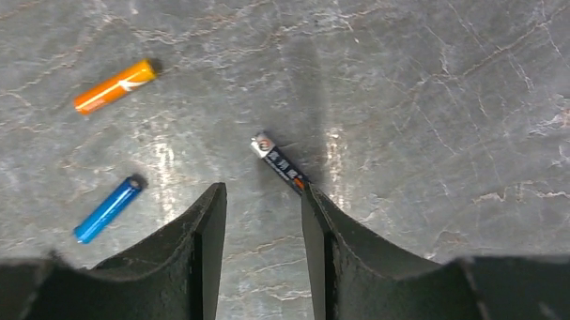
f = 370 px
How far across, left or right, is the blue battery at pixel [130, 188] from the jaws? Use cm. left: 6.6
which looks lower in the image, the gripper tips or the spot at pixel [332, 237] the spot at pixel [332, 237]
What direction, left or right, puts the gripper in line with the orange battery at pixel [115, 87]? left
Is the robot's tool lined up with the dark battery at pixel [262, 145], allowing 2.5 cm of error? yes
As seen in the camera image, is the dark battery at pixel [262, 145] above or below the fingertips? above
